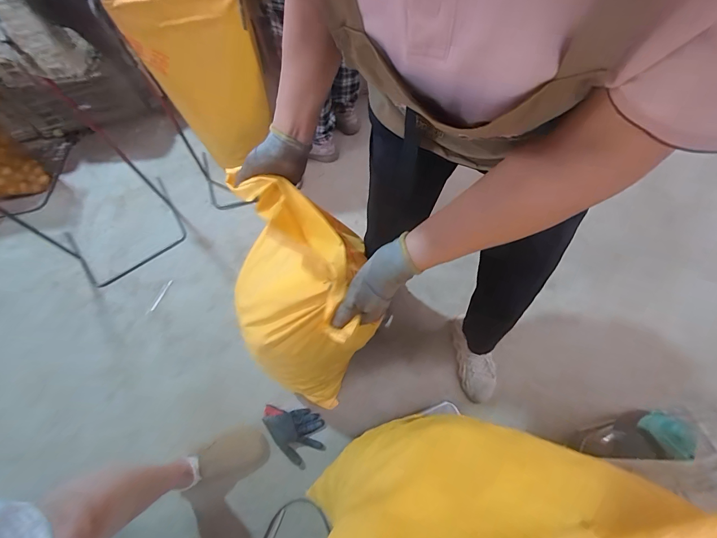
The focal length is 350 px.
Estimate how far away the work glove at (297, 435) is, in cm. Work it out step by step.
Edges: (301, 408), (301, 469)
True size: about 17.2 cm
Size in pixels = 469 - 408 = 61 px
Depth = focal length * true size / size in pixels = 350 * 17.2 / 61 = 98.7 cm
